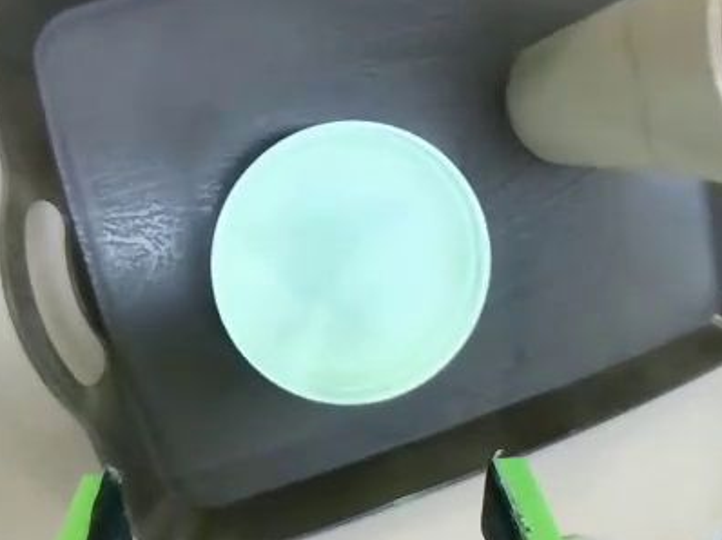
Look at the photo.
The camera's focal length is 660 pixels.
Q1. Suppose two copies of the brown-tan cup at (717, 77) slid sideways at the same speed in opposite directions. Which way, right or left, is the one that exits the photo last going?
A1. left

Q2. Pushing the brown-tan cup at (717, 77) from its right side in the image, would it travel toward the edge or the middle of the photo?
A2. the middle

